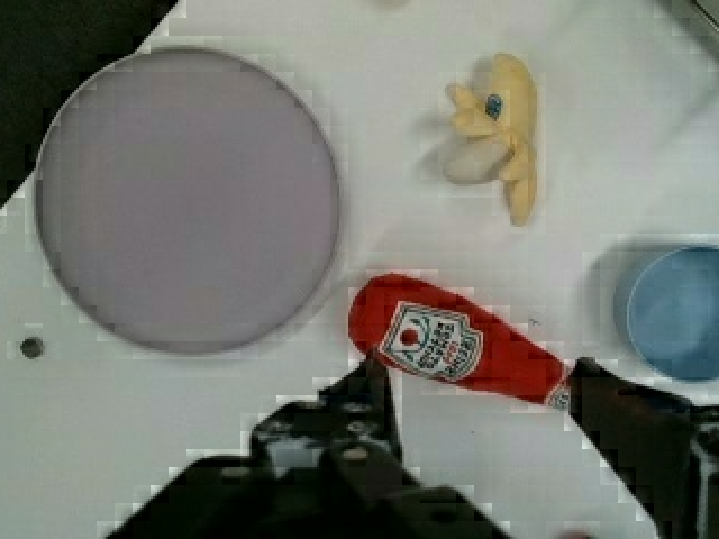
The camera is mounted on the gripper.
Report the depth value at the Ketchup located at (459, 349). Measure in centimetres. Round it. 53
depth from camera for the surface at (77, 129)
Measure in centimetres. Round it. 52
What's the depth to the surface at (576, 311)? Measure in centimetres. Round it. 58
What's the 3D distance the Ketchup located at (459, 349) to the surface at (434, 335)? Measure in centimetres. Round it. 2
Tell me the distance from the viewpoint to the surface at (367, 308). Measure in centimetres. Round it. 53
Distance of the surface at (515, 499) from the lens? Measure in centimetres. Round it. 58
